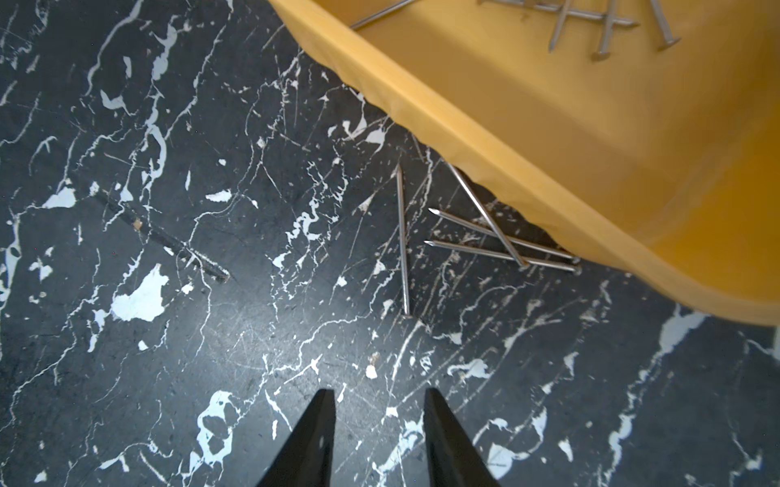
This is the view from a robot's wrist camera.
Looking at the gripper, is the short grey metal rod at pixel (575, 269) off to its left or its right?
The short grey metal rod at pixel (575, 269)? right.
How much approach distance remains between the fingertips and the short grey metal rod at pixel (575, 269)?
I'd say 5.4 cm.
